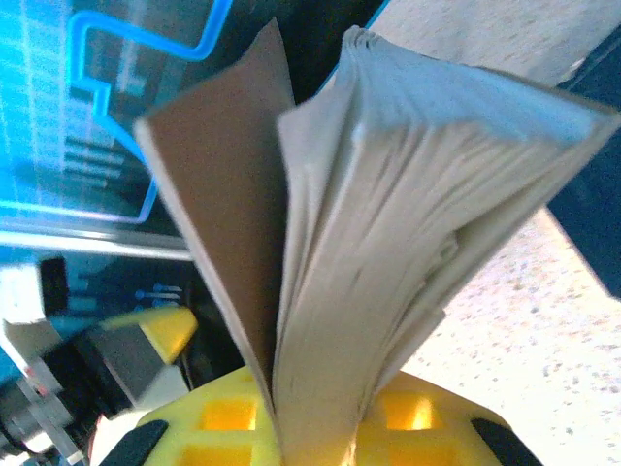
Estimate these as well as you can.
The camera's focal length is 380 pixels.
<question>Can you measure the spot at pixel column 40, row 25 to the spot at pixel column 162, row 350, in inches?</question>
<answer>Roughly 16.1in in a straight line.</answer>
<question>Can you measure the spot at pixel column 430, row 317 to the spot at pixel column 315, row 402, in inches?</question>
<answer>Roughly 0.9in in a straight line.</answer>
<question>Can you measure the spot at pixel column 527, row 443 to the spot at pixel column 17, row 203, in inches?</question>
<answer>Roughly 34.7in in a straight line.</answer>
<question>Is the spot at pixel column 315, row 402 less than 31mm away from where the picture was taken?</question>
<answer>Nope</answer>
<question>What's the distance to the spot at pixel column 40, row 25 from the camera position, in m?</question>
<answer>Somewhere near 0.425m.</answer>
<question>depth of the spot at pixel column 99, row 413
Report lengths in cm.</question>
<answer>Estimated at 25.5cm.</answer>
